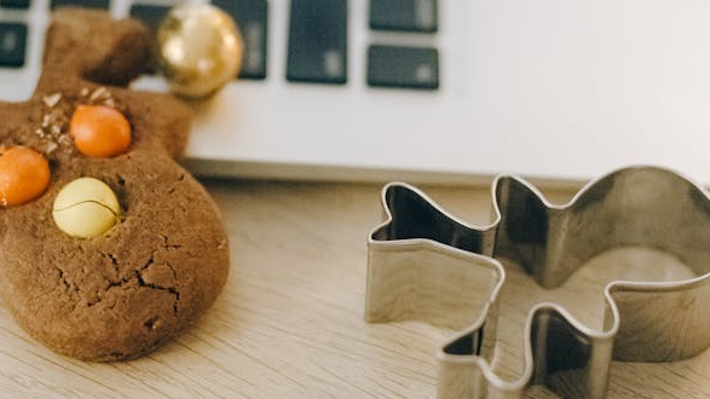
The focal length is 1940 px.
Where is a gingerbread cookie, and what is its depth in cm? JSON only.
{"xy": [68, 194], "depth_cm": 43.1}
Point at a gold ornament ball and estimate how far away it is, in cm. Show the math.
Pixel: (198, 50)
Opposite edges: (197, 6), (198, 96)
Span in the image = √((198 − 197)² + (96 − 6)²) = 90 px
Actual span ≈ 2.1 cm
Distance = focal length × actual span / span in the image = 1940 × 2.1 / 90 = 45.3 cm
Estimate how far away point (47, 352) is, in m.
0.438
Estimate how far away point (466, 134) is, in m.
0.468
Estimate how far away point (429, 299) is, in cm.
44.1
